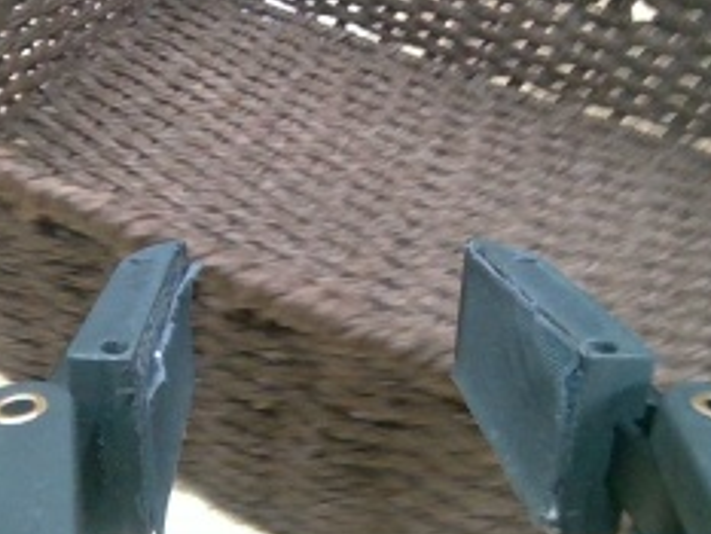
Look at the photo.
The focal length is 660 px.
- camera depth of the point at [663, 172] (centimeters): 33
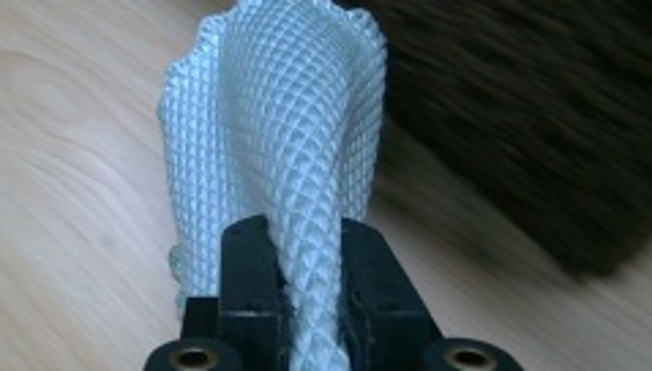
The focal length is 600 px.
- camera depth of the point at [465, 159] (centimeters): 18
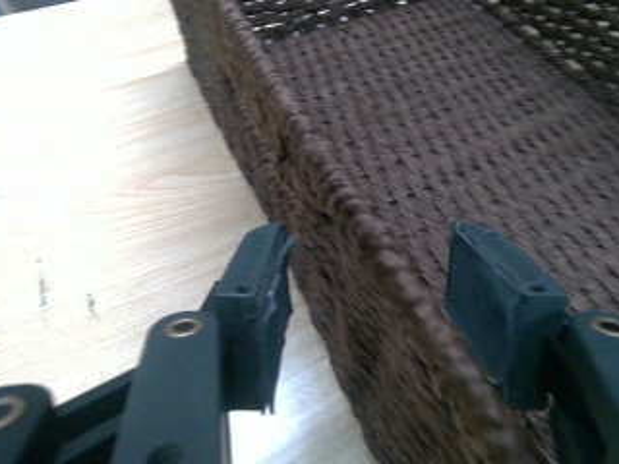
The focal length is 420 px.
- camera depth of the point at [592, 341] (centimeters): 6
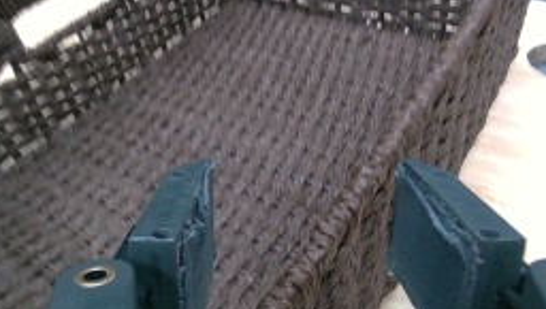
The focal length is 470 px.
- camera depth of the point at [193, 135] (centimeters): 31
